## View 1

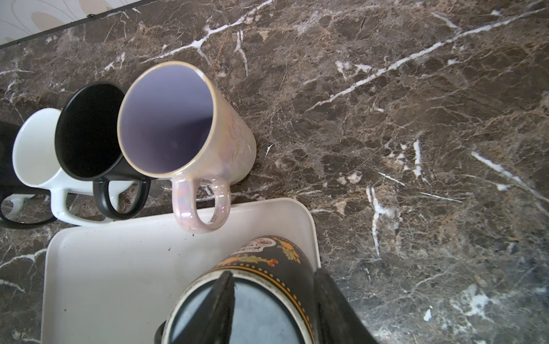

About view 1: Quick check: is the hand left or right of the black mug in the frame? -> Right.
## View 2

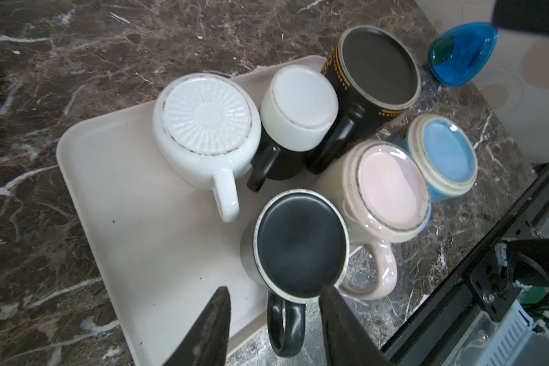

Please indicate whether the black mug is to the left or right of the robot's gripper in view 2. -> Right.
